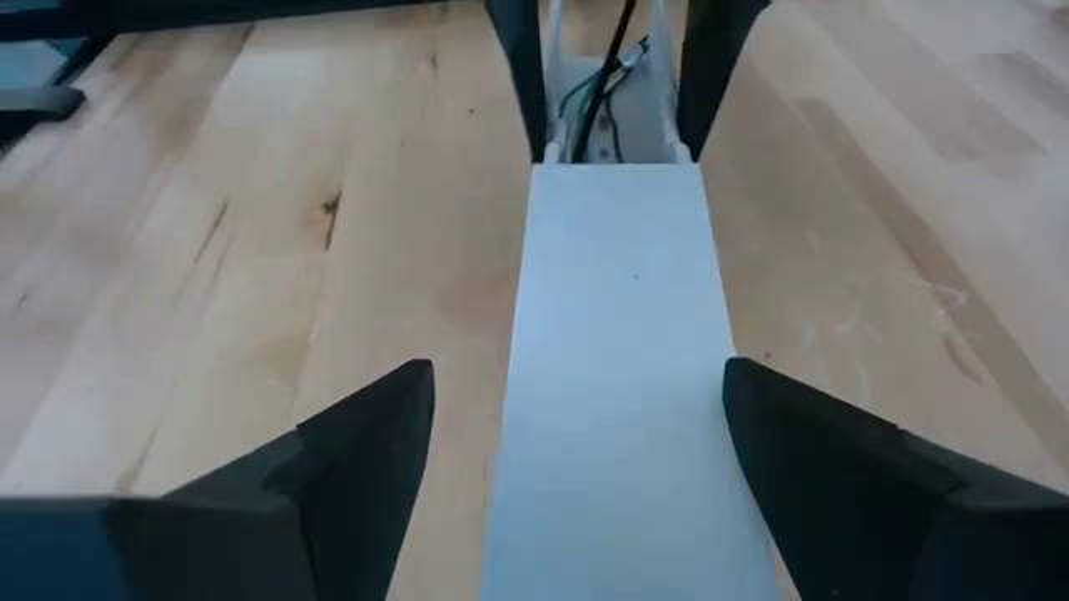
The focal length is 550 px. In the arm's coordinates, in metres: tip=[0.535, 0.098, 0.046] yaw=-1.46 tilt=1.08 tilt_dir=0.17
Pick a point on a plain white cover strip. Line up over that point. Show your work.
Plain white cover strip: at (625, 518)
Where the gripper would land: (586, 406)
Offset right in the image ≈ 0.006 m
Offset up in the image ≈ -0.023 m
Image right, in the arm's axes = (cos(yaw), sin(yaw)) = (cos(-1.46), sin(-1.46)) = (0.111, -0.994)
Image up, in the arm's axes = (-sin(yaw), cos(yaw)) = (0.994, 0.111)
Move = offset right × image right + offset up × image up = 0.006 × (0.111, -0.994) + (-0.023) × (0.994, 0.111) = (-0.022, -0.009) m
New position = tip + move = (0.535, 0.098) + (-0.022, -0.009) = (0.513, 0.089) m
Length of the move = √((-0.022)² + (-0.009)²) = 0.024 m
Lined up before moving (within 0.02 m)? 0.024 ≥ 0.02, so no
